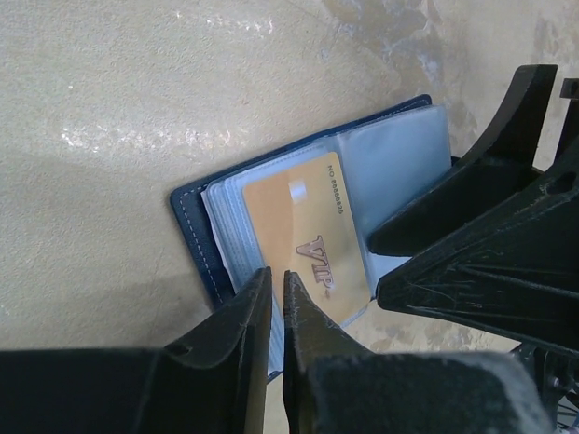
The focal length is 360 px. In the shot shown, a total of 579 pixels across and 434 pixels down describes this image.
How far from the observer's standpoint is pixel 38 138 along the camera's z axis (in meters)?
0.121

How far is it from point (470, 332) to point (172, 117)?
0.274 meters

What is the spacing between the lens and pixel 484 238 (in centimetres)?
13.2

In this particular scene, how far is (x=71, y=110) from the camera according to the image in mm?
125

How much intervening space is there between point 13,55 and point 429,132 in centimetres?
19.6

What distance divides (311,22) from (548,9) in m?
0.265

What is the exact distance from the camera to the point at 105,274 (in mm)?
136

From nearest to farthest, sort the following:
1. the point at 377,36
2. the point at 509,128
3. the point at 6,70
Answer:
the point at 6,70, the point at 509,128, the point at 377,36

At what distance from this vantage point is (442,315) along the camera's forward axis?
14.7cm

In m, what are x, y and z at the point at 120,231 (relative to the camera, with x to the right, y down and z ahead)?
(-0.063, 0.005, 0.137)

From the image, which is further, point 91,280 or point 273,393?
point 273,393

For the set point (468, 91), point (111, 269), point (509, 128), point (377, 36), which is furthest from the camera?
point (468, 91)

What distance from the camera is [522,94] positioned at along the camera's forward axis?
0.170 meters

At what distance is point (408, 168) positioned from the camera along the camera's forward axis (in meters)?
0.205

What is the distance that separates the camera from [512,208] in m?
0.129

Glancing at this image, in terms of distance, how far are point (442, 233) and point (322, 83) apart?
10.1 centimetres

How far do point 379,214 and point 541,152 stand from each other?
0.228m

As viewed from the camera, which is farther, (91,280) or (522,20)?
(522,20)

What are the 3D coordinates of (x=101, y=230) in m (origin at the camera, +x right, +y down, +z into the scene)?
(-0.069, 0.005, 0.134)

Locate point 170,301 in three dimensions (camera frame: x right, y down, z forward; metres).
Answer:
(-0.049, 0.035, 0.150)

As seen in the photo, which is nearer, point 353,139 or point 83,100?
point 83,100

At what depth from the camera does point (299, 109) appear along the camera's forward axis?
17.6 centimetres
